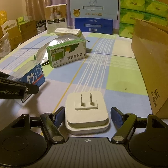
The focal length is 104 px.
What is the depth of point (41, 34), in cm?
58.1
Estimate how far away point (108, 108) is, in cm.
17.6
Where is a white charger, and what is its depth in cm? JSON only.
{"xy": [86, 112], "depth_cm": 12.2}
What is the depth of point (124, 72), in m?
0.260
